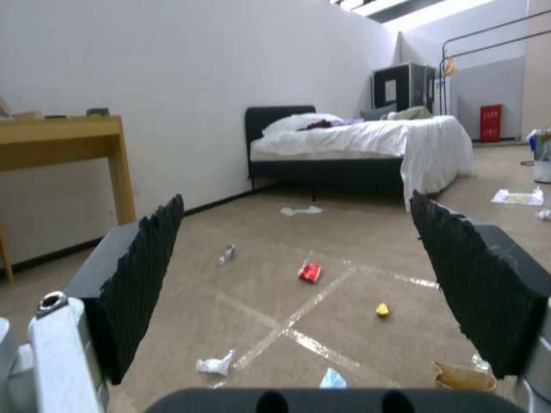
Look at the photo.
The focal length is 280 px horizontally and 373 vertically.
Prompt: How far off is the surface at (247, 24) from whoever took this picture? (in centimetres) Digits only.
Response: 347.0

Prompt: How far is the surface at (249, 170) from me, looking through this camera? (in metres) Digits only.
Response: 3.563

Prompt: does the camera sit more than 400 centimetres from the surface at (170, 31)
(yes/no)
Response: no

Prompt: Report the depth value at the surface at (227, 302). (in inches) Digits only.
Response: 52.4

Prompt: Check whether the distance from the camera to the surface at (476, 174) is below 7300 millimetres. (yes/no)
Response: yes

